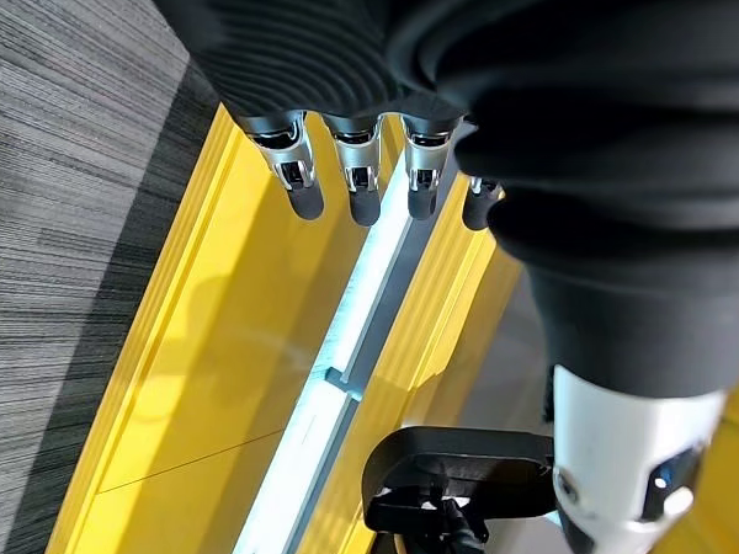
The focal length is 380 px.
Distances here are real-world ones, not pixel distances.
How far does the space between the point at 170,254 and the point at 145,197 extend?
12.0 centimetres

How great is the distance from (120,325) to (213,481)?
26.8 cm

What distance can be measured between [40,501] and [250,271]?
0.389 metres

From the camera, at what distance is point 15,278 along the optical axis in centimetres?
41.6

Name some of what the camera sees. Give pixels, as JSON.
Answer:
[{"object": "yellow shelf", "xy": [219, 389]}]

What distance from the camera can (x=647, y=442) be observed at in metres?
0.058

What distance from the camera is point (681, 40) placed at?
4.0cm

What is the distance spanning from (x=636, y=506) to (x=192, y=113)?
0.599m

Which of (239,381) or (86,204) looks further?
(239,381)

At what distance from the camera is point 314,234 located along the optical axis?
0.617 m

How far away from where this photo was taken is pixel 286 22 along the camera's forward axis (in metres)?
0.070

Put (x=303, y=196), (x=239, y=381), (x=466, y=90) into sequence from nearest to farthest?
(x=466, y=90) < (x=303, y=196) < (x=239, y=381)

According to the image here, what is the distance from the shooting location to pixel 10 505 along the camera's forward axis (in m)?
0.457

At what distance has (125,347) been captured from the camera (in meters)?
0.431

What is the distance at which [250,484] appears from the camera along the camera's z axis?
2.171 feet

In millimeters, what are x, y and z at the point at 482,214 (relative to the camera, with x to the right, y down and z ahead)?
(49, -27, 169)

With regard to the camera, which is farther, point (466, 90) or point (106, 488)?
point (106, 488)

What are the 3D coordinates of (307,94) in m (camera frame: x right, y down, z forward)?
(-0.014, -0.042, 0.092)
